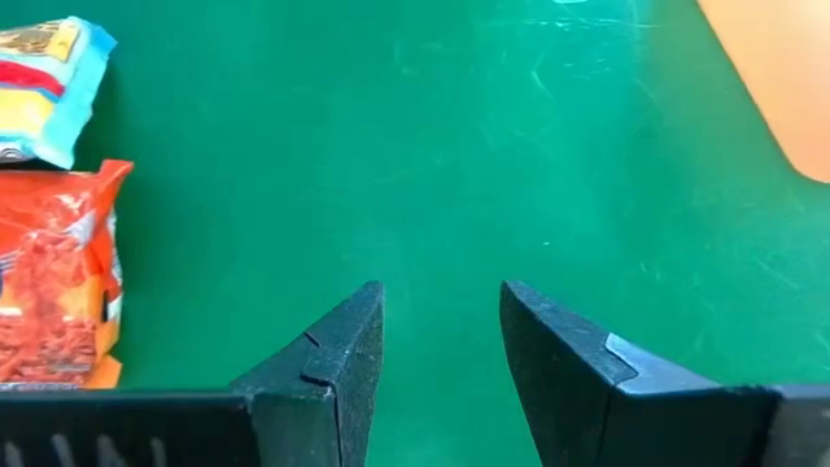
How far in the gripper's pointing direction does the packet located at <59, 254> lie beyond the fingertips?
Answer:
7.8 centimeters along the approach axis.
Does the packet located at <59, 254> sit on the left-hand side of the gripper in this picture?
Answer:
yes
